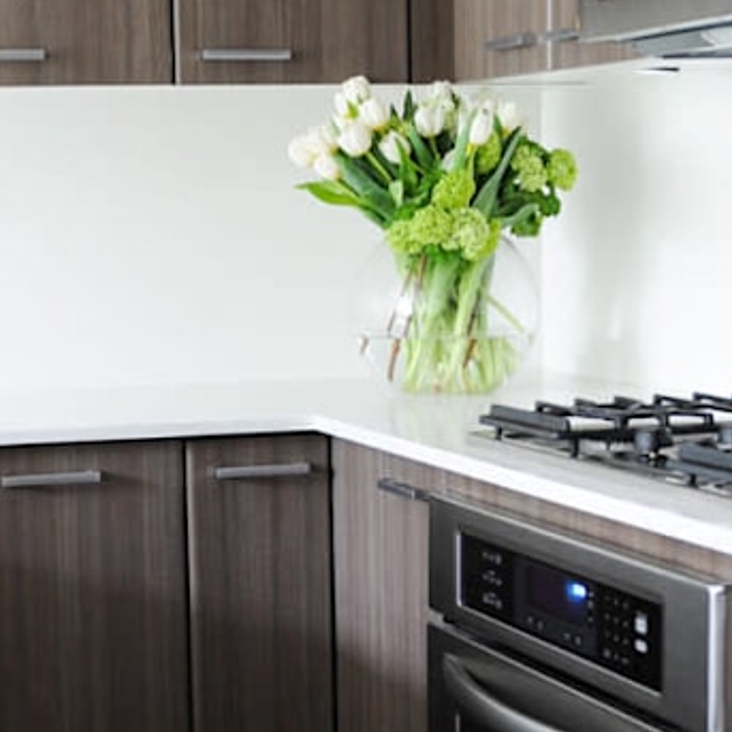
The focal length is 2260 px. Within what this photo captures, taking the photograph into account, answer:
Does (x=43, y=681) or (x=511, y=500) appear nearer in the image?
(x=511, y=500)

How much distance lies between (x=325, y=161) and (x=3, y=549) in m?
0.81

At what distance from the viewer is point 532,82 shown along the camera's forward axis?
3.82 meters

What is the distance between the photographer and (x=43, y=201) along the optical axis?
385cm

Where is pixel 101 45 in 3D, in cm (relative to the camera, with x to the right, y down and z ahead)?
(-42, -50, 360)

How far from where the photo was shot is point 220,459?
3.36 m

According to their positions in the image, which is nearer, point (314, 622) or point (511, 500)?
point (511, 500)

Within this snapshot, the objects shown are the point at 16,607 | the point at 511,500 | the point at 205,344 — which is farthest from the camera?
the point at 205,344

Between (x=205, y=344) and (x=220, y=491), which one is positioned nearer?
(x=220, y=491)

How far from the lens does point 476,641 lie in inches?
111

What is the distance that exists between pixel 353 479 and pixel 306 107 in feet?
3.08

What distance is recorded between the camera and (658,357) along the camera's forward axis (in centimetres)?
372

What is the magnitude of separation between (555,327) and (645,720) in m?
1.75

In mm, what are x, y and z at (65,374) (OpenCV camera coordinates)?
(-516, 14, 3878)

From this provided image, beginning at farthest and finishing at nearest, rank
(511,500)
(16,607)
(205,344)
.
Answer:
(205,344) → (16,607) → (511,500)

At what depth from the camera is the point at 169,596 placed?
3347mm

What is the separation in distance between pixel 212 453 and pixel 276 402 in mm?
245

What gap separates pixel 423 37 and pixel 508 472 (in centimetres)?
129

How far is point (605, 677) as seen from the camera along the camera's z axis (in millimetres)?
2454

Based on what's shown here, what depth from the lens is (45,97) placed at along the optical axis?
3843mm

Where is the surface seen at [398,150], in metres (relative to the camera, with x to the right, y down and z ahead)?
(0.05, -0.33, 3.54)

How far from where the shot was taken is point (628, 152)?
150 inches

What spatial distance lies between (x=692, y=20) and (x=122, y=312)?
56.6 inches
